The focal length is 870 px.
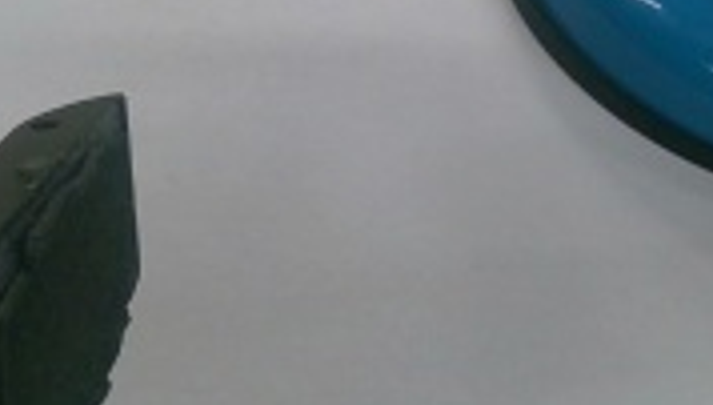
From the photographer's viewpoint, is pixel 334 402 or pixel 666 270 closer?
pixel 334 402

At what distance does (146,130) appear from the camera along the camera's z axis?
17.4cm

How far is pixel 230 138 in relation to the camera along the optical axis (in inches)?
6.97

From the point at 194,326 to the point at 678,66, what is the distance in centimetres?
11.7

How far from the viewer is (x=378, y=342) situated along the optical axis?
0.16 m

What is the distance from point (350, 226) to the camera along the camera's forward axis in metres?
0.17

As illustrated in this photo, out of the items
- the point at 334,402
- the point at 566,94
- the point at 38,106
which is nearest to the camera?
the point at 334,402

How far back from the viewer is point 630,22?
19.2 centimetres

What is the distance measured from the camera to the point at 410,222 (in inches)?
6.89

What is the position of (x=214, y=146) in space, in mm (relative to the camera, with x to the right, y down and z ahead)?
(-29, -11, 175)

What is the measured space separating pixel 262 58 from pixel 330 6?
2.4 centimetres

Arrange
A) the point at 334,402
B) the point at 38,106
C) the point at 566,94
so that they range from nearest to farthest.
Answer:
the point at 334,402 → the point at 38,106 → the point at 566,94

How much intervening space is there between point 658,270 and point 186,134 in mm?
101

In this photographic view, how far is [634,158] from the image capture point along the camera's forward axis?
196 millimetres

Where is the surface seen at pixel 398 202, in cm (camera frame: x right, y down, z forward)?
(0.8, 0.0, 17.7)

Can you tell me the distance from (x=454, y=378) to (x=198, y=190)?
2.36 inches

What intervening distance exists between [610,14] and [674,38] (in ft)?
0.05

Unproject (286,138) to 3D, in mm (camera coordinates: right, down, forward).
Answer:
(-15, -13, 180)

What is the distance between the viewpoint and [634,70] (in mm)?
194

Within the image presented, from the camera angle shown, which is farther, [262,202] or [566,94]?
[566,94]

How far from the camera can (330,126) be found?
0.603ft
